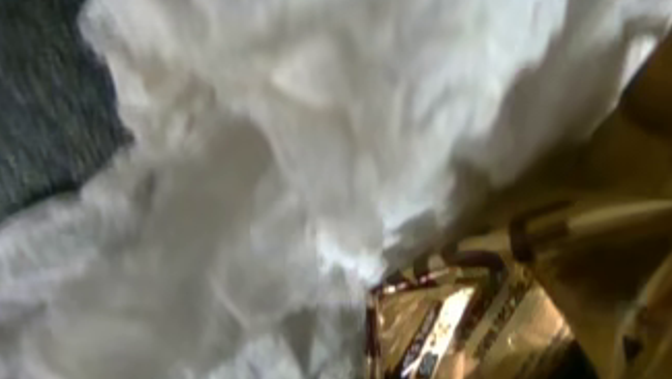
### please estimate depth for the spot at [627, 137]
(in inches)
2.9

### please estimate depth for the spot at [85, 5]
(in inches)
3.3

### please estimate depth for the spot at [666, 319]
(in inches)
2.8

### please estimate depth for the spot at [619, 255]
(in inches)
2.8

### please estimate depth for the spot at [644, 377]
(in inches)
2.9

